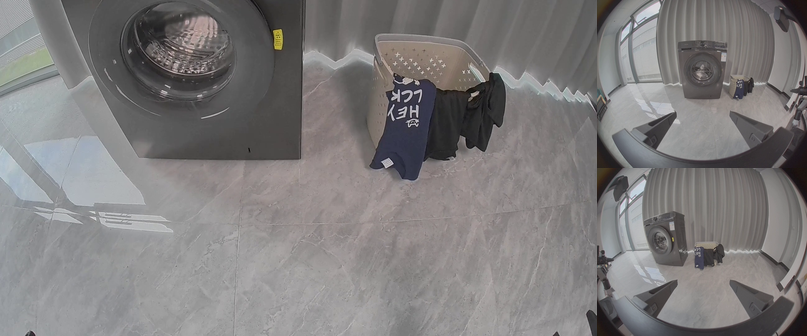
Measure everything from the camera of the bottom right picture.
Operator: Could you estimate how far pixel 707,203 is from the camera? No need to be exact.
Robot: 910 millimeters
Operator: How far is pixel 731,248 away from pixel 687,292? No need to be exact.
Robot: 1377 millimeters
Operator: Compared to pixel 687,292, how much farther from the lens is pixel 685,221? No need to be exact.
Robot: 536 millimeters
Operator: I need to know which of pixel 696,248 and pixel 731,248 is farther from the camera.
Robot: Pixel 731,248
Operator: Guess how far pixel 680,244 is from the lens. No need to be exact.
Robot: 843 millimeters
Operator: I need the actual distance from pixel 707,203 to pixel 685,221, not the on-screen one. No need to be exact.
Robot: 580 millimeters
